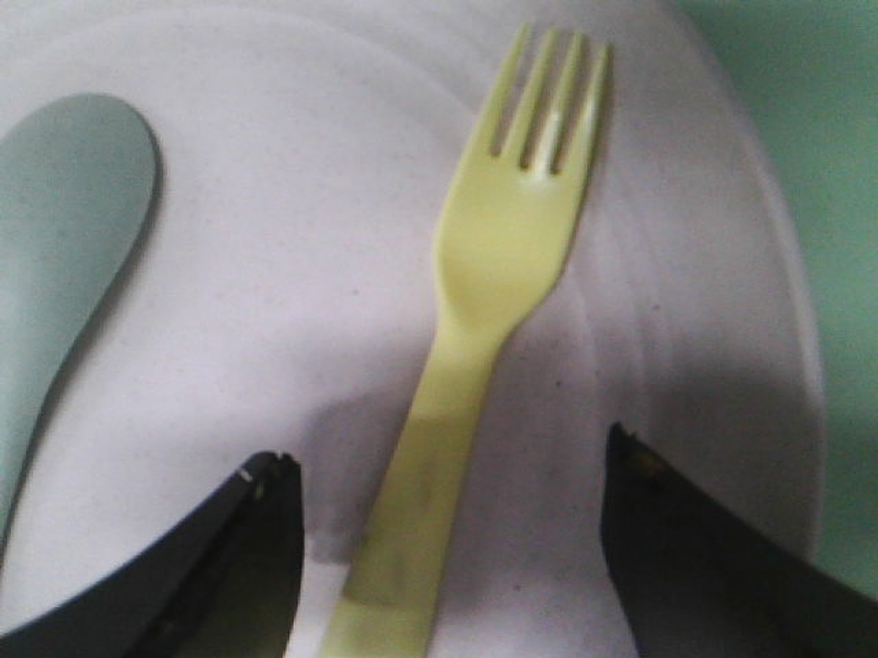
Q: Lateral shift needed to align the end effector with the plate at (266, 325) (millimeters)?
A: 38 millimeters to the left
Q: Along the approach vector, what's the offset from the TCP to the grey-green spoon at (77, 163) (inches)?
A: 1.4 inches
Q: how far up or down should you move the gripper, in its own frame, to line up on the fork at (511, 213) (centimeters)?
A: 4.3 centimeters up
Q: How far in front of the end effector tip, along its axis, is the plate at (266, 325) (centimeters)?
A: 3.3 centimeters
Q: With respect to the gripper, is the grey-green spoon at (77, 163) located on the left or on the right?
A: Left
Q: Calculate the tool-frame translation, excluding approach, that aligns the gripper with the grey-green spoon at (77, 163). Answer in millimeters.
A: 72 millimeters to the left; 52 millimeters up
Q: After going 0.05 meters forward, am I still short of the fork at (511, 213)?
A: No
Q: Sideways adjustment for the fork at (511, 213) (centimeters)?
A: 1.2 centimeters to the right
